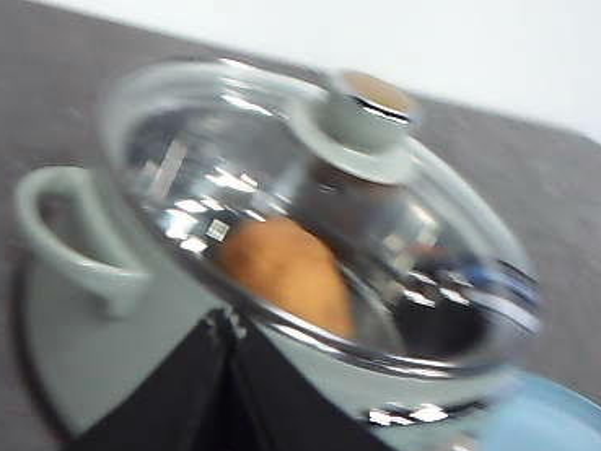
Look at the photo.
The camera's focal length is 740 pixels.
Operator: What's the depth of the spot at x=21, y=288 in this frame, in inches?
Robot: approximately 17 inches
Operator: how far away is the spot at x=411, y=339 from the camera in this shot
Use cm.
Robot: approximately 45 centimetres
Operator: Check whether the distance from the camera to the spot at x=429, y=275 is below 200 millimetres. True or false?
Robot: false
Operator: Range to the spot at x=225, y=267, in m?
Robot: approximately 0.38 metres
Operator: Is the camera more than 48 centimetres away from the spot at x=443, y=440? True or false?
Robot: false
